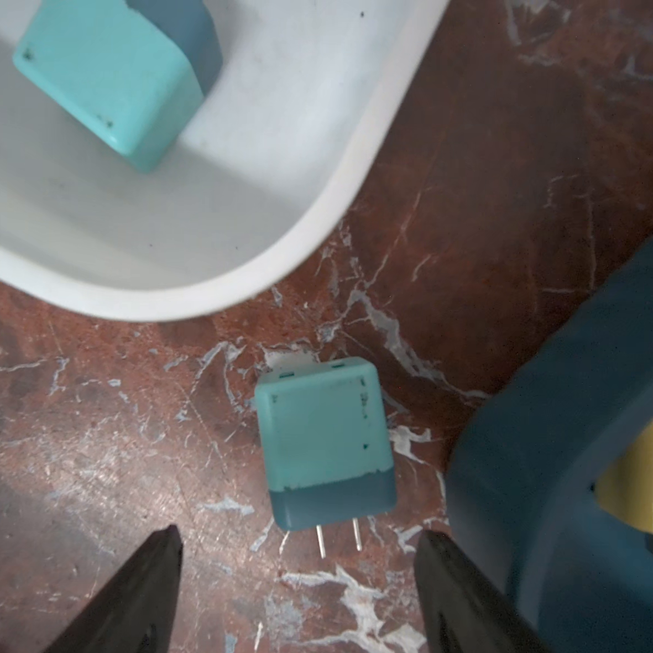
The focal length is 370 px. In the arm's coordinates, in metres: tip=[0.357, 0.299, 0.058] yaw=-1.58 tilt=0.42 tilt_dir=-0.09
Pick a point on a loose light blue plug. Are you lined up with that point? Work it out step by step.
Loose light blue plug: pixel (326, 448)
Going straight down, the gripper lands at: (295, 503)
Error right in the image ≈ 0.009 m
Error up in the image ≈ 0.017 m
Image right, in the arm's axes = (cos(yaw), sin(yaw)) = (cos(-1.58), sin(-1.58)) = (-0.009, -1.000)
Image up, in the arm's axes = (-sin(yaw), cos(yaw)) = (1.000, -0.009)
Move = error right × image right + error up × image up = 0.009 × (-0.009, -1.000) + 0.017 × (1.000, -0.009) = (0.017, -0.009) m
Goal = tip + move = (0.357, 0.299) + (0.017, -0.009) = (0.374, 0.290) m
Length of the move = √(0.017² + (-0.009)²) = 0.019 m
Lined up (within 0.02 m)? 0.019 < 0.02, so yes
